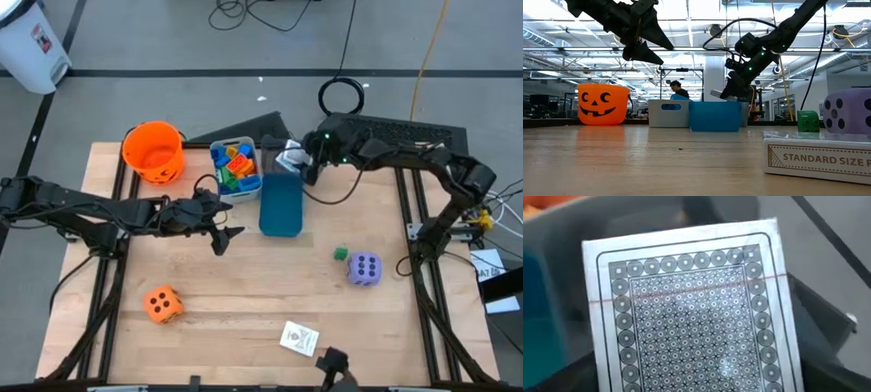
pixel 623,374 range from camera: 3.4 inches
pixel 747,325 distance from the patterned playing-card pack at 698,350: 0.7 inches
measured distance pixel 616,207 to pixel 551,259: 2.0 inches
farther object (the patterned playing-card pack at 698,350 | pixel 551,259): Pixel 551,259
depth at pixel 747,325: 3.8 inches
